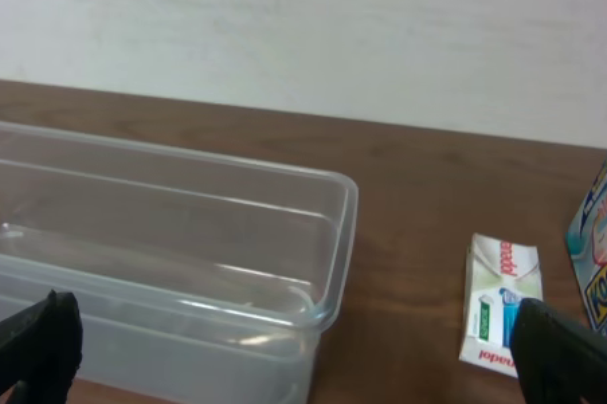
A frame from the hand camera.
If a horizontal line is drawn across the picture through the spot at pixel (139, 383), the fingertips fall above it.
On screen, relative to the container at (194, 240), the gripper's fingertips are lower.
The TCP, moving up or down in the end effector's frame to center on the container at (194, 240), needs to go 0.124 m down.
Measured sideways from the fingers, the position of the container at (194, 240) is 0.082 m left.
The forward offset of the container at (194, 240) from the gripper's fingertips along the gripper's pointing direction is 0.221 m.
